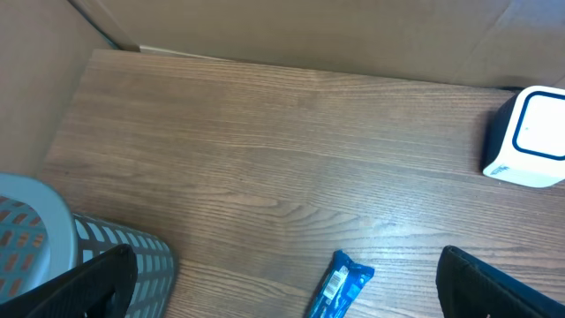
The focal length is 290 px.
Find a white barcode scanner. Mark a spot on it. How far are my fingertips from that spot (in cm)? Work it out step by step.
Where the fingertips would meet: at (280, 261), depth ≈ 9.5 cm
White barcode scanner: at (524, 155), depth ≈ 38.8 cm
Ahead = object depth − fingertip depth = 38.8 − 9.5 = 29.3 cm
Right of the fingertips ≈ 33.1 cm
Down from the fingertips ≈ -4.1 cm
Total distance = √(ahead² + right² + down²) = √(29.3² + 33.1² + (-4.1)²) = 44.4 cm
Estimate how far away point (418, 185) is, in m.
0.457
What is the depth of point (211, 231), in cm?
47.7
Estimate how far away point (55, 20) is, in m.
0.567
